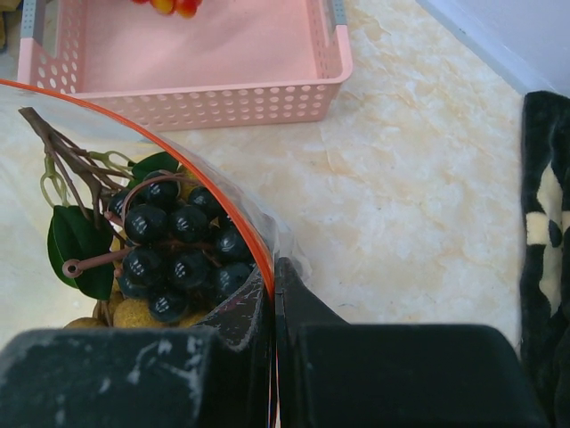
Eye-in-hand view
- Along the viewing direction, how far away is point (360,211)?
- Close to 15 in.
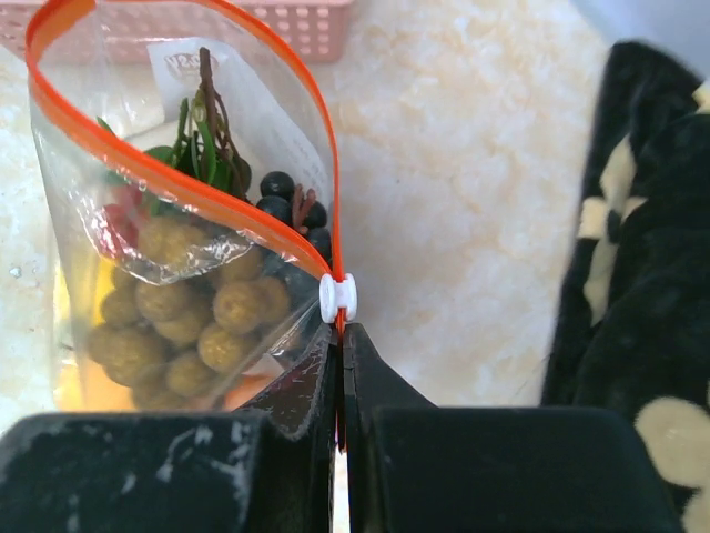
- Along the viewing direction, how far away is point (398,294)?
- Close to 14 in.
